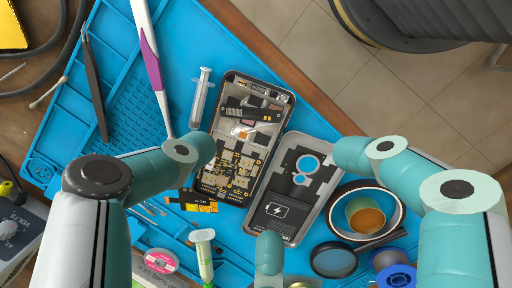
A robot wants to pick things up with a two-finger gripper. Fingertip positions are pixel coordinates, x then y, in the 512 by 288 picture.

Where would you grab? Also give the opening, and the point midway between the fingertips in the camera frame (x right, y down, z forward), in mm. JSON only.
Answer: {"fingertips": [[337, 220], [390, 204]], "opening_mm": 61, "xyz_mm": [123, 79, 272]}

